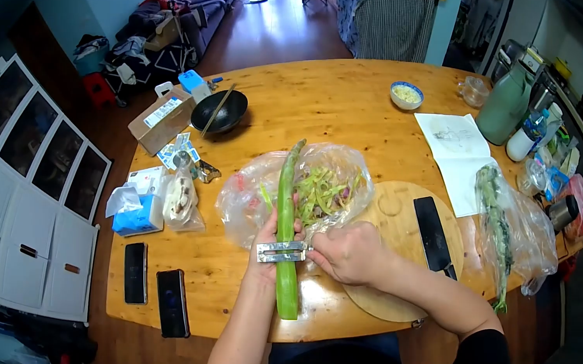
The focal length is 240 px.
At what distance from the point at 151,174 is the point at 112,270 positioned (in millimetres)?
302

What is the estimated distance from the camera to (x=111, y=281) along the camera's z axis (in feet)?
1.583

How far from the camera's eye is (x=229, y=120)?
0.702 meters

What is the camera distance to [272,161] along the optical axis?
59.0 cm

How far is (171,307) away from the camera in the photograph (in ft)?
1.463

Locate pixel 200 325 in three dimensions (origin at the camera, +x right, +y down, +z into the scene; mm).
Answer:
(-203, 318, 437)

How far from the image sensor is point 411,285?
1.019 feet

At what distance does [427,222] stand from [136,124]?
34.95 inches

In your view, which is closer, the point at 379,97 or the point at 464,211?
the point at 464,211

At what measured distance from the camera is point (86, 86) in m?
1.740

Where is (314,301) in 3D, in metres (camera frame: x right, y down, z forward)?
(0.052, 0.257, 0.473)

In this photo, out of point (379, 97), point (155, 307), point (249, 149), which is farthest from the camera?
point (379, 97)

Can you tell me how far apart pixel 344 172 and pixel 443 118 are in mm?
455

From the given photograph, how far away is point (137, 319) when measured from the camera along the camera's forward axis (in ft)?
1.432

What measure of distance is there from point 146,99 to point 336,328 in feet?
7.809

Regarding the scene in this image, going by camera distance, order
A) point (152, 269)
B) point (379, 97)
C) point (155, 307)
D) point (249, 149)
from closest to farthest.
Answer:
point (155, 307), point (152, 269), point (249, 149), point (379, 97)

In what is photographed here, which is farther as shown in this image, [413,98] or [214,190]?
[413,98]

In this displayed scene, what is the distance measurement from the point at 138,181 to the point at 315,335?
59.8 centimetres

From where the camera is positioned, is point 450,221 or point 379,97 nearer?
point 450,221

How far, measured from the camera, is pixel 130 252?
51.9 cm

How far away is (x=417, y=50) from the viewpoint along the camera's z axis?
1.780 meters

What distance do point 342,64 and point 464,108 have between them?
1.682 ft

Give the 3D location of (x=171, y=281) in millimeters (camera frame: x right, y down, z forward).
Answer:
(-281, 228, 475)
